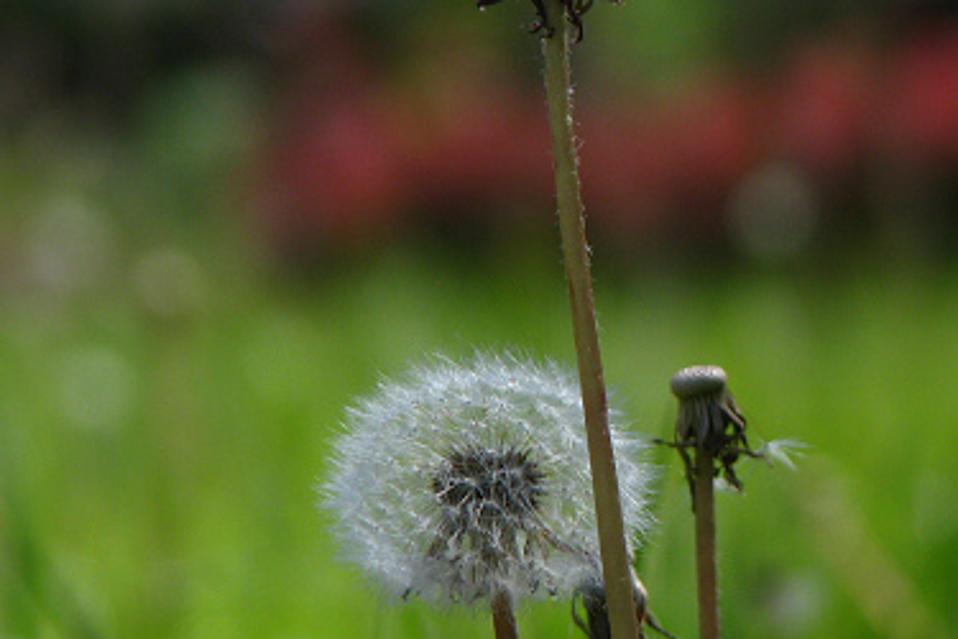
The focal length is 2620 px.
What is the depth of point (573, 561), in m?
0.380
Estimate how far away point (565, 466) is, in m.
0.393
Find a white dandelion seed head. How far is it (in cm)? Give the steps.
Position in the image: (476, 484)
Edge pixels: (325, 484), (650, 481)
Apparent span = sqrt((650 - 325)^2 + (484 - 481)^2) = 325 px
Actual span ≈ 4.8 cm
Distance = focal length * actual span / apparent span = 2620 * 4.8 / 325 = 38.7 cm
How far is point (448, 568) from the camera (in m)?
0.379
